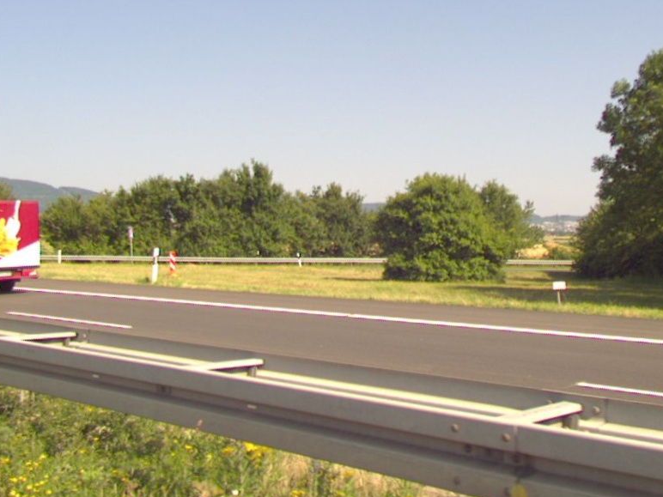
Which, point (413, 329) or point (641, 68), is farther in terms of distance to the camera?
point (641, 68)

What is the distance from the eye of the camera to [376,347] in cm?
1216

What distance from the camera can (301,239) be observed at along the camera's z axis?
7574 cm

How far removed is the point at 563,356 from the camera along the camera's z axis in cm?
1101

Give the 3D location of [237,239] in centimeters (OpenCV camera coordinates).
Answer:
(-789, -75, 7214)

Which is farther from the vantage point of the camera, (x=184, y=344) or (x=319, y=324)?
(x=319, y=324)

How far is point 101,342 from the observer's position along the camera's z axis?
13.0m

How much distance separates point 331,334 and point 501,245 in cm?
3448

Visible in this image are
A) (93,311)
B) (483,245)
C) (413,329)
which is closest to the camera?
(413,329)

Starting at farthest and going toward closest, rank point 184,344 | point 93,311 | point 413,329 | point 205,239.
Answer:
1. point 205,239
2. point 93,311
3. point 413,329
4. point 184,344

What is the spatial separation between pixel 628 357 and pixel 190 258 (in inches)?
2463

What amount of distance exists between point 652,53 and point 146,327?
871 inches

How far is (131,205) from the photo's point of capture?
72.4m

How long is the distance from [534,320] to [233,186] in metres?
60.3

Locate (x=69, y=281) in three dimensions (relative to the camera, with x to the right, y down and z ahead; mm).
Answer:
(-6175, 759, 20307)

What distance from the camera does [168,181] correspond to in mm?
73654

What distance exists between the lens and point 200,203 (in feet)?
236

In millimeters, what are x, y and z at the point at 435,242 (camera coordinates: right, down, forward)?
(5550, -347, 45671)

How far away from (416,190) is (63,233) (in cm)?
3037

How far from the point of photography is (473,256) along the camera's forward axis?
46246 millimetres

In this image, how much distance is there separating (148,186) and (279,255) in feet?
41.3

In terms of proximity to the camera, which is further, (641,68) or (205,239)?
(205,239)

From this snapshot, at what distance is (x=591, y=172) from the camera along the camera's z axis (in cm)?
3180
